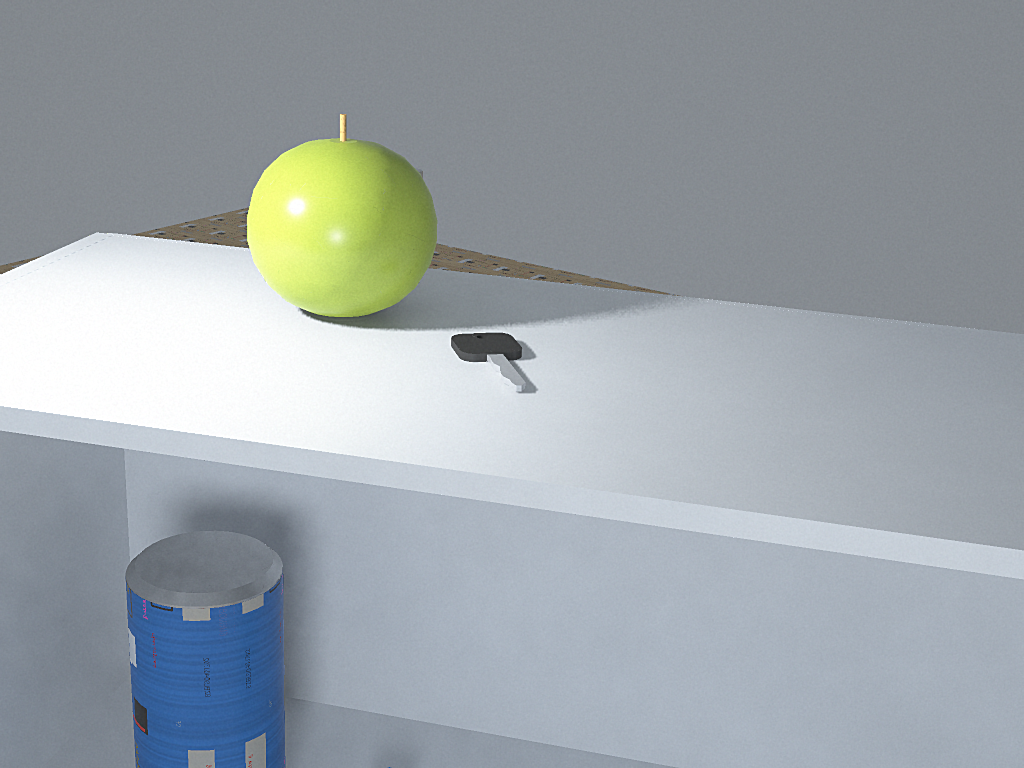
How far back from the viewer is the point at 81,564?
2.217 feet

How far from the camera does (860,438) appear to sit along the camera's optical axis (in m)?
0.47

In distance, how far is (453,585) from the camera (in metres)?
0.68

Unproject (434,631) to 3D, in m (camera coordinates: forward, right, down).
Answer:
(0.694, -0.038, 0.122)

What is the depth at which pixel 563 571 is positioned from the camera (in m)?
0.67

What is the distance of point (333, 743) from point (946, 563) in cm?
38.2

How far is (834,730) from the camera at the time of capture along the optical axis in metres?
0.66

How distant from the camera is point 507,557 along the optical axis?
67.1 cm

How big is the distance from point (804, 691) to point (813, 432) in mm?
230

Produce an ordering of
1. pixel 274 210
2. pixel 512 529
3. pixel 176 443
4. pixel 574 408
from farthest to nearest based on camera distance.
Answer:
pixel 512 529
pixel 274 210
pixel 574 408
pixel 176 443

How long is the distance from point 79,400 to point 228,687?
0.582ft

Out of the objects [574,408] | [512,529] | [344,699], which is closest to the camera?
[574,408]

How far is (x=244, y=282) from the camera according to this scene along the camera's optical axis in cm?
60.3

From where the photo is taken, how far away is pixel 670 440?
1.496ft

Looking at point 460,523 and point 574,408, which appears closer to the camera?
point 574,408

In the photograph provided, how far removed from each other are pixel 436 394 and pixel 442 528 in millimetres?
200

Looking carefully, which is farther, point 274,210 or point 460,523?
point 460,523

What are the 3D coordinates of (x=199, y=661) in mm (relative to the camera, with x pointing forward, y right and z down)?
(584, -129, 115)

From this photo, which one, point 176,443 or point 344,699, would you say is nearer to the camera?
point 176,443

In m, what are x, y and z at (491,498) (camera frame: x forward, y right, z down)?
(0.426, -0.006, 0.034)

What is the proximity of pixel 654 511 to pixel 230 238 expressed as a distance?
19.405ft

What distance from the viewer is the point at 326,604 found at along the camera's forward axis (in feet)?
2.31

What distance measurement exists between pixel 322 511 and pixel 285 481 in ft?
0.08
